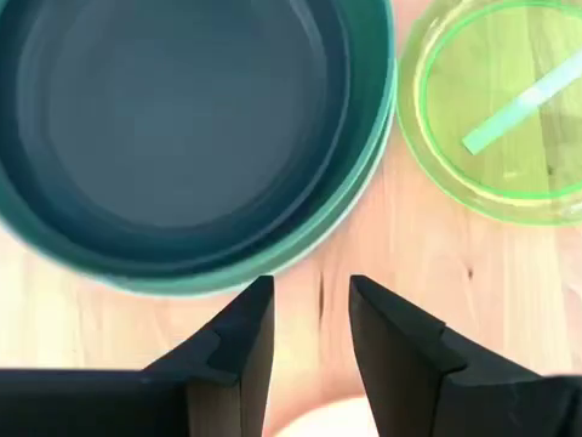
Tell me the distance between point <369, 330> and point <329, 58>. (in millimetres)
~153 millimetres
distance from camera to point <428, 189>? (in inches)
~9.4 inches
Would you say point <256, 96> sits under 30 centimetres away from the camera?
yes
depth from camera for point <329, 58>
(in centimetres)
~20.0 centimetres
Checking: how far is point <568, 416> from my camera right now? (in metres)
~0.038 metres
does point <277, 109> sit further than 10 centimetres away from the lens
yes
